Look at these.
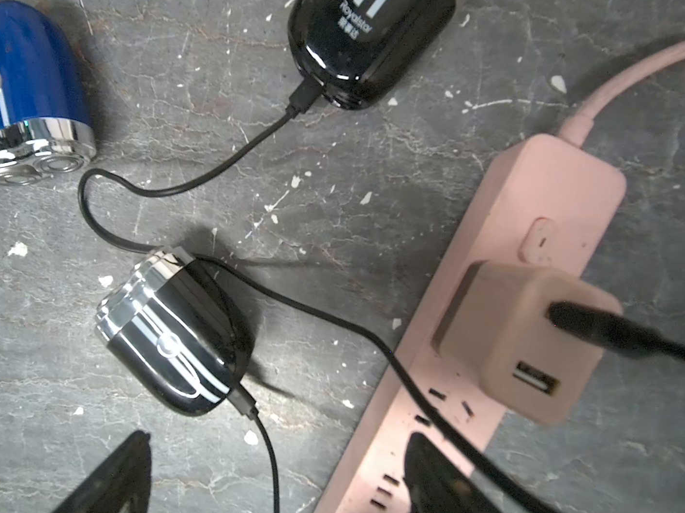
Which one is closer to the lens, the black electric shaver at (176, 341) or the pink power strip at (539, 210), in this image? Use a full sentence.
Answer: Looking at the black electric shaver at (176, 341) and the pink power strip at (539, 210), what sits nearer the lens is the black electric shaver.
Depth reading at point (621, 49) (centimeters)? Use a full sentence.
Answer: From the viewpoint of this photo, point (621, 49) is 18.2 centimetres away.
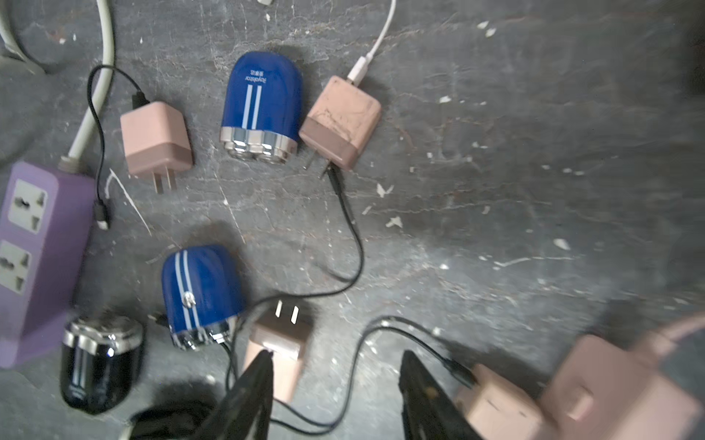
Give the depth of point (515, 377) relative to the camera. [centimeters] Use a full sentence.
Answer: The camera is separated from point (515, 377) by 17.3 centimetres.
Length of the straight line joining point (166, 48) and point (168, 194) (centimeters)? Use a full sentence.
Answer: Going straight from point (166, 48) to point (168, 194) covers 11.7 centimetres.
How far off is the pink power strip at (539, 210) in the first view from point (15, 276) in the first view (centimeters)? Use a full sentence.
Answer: The straight-line distance between point (15, 276) in the first view and the pink power strip at (539, 210) in the first view is 26.0 centimetres.
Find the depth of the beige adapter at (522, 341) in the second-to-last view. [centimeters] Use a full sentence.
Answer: The beige adapter at (522, 341) in the second-to-last view appears at a camera distance of 10.5 centimetres.
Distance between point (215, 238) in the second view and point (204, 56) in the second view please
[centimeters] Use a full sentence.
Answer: The real-world distance between point (215, 238) in the second view and point (204, 56) in the second view is approximately 14.3 centimetres.
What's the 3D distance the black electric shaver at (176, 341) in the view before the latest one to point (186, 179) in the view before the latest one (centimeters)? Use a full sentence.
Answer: The Euclidean distance from the black electric shaver at (176, 341) in the view before the latest one to point (186, 179) in the view before the latest one measures 7.7 centimetres.
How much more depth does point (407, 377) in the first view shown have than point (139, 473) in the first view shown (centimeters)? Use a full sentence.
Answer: How much farther point (407, 377) in the first view shown is than point (139, 473) in the first view shown from the camera: 7.9 centimetres.
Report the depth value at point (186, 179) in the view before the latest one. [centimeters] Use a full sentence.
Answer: The distance from the camera to point (186, 179) in the view before the latest one is 15.8 centimetres.
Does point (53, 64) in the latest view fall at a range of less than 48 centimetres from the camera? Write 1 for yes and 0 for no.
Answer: 1
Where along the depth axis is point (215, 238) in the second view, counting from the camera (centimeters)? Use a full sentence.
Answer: Seen from the camera, point (215, 238) in the second view lies at a depth of 20.6 centimetres.
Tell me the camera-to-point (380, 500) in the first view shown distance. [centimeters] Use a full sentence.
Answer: Point (380, 500) in the first view shown has a depth from the camera of 15.3 centimetres.
